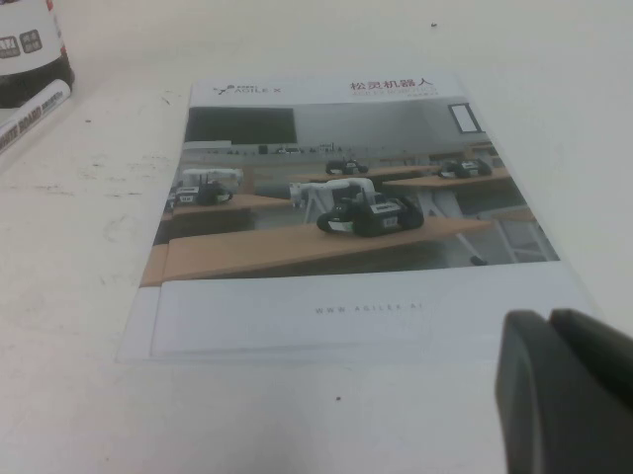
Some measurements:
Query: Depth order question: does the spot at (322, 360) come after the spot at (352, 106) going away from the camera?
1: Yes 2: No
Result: 2
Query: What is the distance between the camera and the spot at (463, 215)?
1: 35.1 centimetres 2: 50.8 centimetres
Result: 1
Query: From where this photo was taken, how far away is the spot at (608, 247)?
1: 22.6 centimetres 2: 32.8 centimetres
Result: 2
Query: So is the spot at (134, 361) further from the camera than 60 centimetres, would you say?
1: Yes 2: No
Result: 2
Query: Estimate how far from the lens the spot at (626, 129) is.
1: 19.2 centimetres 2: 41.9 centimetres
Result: 2
